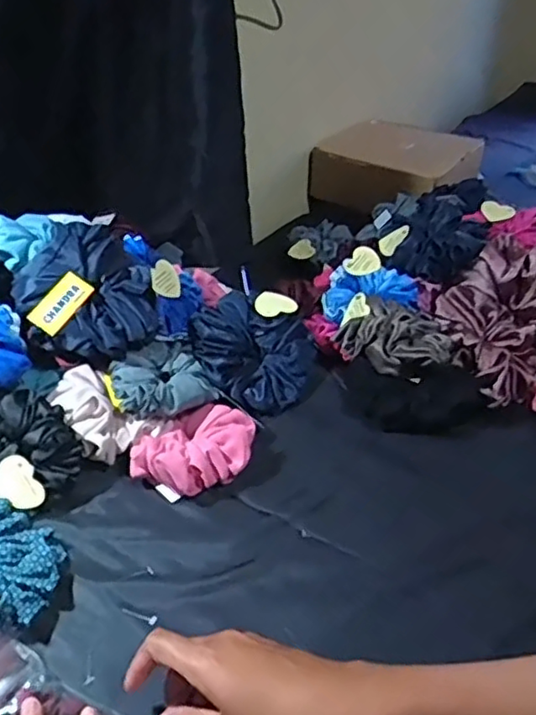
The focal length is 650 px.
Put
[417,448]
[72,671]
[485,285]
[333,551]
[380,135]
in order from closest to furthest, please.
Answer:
1. [72,671]
2. [333,551]
3. [417,448]
4. [485,285]
5. [380,135]

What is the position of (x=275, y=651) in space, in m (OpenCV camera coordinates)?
(0.004, 0.174, 0.387)

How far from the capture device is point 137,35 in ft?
2.46

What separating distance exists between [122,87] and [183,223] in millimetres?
186

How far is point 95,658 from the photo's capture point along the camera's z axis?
1.522ft

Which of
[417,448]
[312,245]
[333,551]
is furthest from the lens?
[312,245]

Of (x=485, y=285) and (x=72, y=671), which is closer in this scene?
(x=72, y=671)

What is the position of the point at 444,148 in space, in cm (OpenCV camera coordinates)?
(34.8, -41.5, 128.2)

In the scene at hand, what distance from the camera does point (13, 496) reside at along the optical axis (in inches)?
21.74

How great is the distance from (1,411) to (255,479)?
0.24m

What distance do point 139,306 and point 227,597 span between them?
27.9 cm

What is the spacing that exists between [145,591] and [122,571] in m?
0.03

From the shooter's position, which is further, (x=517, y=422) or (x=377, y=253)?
(x=377, y=253)

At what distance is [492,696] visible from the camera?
37.3 cm

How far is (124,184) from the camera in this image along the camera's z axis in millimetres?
848

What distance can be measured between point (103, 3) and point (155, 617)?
0.65 meters

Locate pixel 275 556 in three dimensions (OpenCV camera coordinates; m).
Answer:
(0.006, 0.164, 0.538)

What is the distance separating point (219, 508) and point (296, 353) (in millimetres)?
196

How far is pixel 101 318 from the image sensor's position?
60.4 centimetres

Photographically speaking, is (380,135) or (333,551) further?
(380,135)

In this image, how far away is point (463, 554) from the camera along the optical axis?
0.55m

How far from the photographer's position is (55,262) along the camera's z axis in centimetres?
60.4

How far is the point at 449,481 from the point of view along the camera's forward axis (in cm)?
59.5
